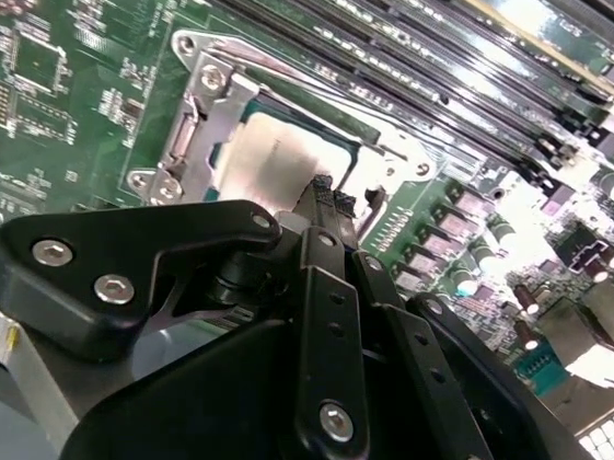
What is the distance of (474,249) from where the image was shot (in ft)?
0.60

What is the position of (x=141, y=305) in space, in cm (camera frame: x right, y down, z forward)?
(-2.7, 1.2, 7.0)

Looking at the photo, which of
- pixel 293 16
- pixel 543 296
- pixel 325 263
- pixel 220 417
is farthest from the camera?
pixel 543 296

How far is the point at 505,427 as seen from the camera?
9.3 centimetres

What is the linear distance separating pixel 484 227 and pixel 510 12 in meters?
0.08

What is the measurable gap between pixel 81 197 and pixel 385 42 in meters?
0.13

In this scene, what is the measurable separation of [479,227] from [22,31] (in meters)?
0.18

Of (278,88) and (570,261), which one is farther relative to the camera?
(570,261)

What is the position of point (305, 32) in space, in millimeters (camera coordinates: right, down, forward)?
(0, -63, 139)

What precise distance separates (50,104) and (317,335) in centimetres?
13.8

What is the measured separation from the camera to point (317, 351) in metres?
0.07

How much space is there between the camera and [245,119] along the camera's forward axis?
0.15 metres

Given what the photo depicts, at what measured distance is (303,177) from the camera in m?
0.16

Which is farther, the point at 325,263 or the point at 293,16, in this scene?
the point at 293,16

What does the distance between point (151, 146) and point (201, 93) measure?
1.23 inches

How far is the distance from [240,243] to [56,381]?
49 mm

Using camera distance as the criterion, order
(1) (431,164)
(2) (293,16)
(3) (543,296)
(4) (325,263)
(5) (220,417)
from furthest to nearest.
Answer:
(3) (543,296), (1) (431,164), (2) (293,16), (4) (325,263), (5) (220,417)

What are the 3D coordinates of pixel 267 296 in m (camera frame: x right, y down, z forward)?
(-0.010, 0.017, 0.110)

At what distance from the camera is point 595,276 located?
6.89 inches

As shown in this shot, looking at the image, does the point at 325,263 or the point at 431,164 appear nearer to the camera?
the point at 325,263

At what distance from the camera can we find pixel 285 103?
0.490ft

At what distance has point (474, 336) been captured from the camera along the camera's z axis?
0.11 m

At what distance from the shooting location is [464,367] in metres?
0.10
